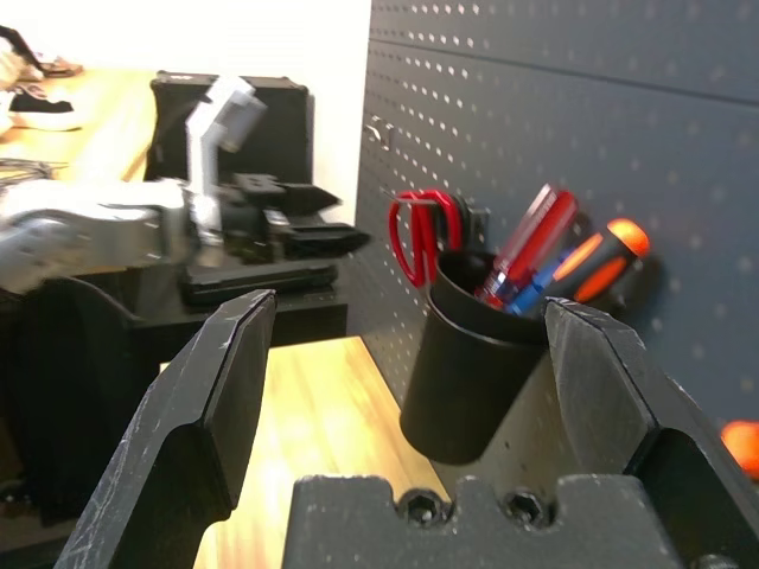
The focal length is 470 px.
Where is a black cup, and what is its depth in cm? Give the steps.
Position in the image: (474, 355)
Edge pixels: (419, 347), (530, 372)
Size in pixels = sqrt((530 - 419)^2 + (372 - 347)^2) = 114 px
Actual size ≈ 6.3 cm
Depth = focal length * actual size / size in pixels = 470 * 6.3 / 114 = 26.0 cm
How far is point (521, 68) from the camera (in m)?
0.327
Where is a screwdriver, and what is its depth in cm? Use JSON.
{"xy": [536, 237], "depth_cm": 27.6}
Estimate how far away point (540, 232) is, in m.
0.275
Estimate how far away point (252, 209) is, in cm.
34.7
